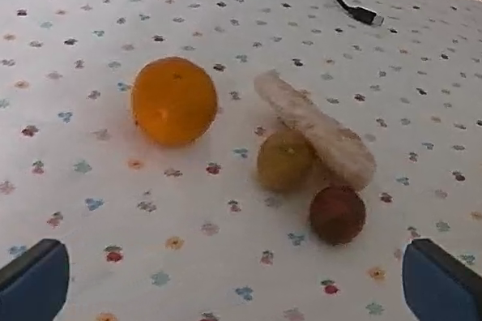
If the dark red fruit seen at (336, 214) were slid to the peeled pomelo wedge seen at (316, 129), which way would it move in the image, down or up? up
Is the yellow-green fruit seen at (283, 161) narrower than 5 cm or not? yep
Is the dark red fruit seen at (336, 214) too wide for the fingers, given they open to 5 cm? nope
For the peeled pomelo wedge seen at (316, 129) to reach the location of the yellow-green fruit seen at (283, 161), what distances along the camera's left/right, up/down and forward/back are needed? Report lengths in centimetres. 1.6 cm to the left / 1.5 cm down / 0.5 cm back
